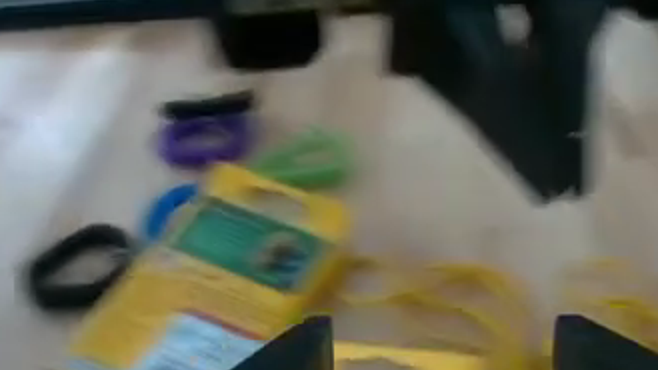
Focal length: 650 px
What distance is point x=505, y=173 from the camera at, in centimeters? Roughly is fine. 32 centimeters
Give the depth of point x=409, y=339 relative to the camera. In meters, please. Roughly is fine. 0.25 meters
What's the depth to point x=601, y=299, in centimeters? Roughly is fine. 25 centimeters
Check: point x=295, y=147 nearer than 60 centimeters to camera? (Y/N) Y
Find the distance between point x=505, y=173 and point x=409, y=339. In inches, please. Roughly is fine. 4 inches
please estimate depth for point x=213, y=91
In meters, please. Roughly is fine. 0.43 meters
